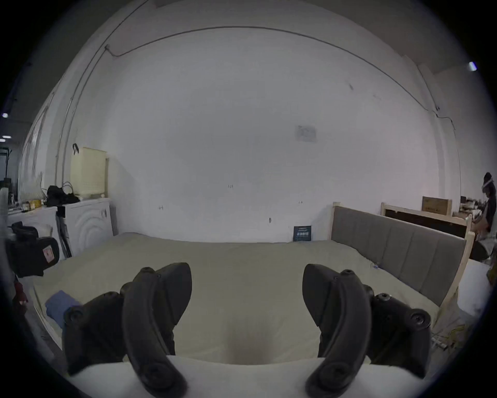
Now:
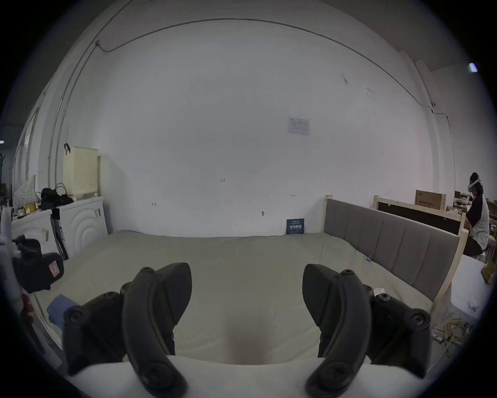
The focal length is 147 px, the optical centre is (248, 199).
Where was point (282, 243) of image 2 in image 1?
[288, 250]
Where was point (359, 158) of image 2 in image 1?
[366, 165]
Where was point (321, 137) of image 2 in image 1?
[328, 144]
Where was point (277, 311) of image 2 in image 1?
[283, 318]
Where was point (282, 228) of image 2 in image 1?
[288, 235]
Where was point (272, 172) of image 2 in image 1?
[279, 178]
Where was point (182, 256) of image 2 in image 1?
[184, 258]
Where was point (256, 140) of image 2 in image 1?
[264, 146]
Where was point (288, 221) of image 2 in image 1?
[295, 228]
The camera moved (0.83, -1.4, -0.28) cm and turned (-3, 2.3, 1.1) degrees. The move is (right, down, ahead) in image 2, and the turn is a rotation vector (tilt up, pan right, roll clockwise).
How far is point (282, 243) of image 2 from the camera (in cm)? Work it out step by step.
In image 1: (288, 250)
Lens distortion: small
With the camera's turn undone = (288, 250) rotated by (3, -2.3, -1.1) degrees = (282, 240)
Disparity in y = 240 − 243 = -3 px, too small to triangulate
Depth by eye ≈ 104.2 cm
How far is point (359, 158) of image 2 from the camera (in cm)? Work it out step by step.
In image 1: (366, 165)
Lens distortion: too large to triangulate
Depth by eye ≈ 131.1 cm
